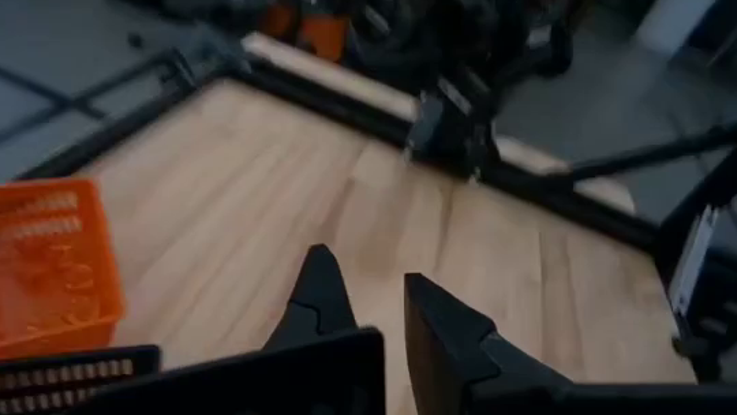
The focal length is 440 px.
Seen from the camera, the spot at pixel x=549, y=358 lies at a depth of 46.2cm.
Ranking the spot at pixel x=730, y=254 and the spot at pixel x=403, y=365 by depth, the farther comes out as the spot at pixel x=730, y=254.
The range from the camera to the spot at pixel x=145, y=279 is 39.9cm.
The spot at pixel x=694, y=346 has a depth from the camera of 53.2cm.
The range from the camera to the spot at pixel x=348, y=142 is 66.7cm.
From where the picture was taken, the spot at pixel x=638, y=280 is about 61.6cm away.
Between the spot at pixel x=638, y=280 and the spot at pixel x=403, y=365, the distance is 41.5cm.
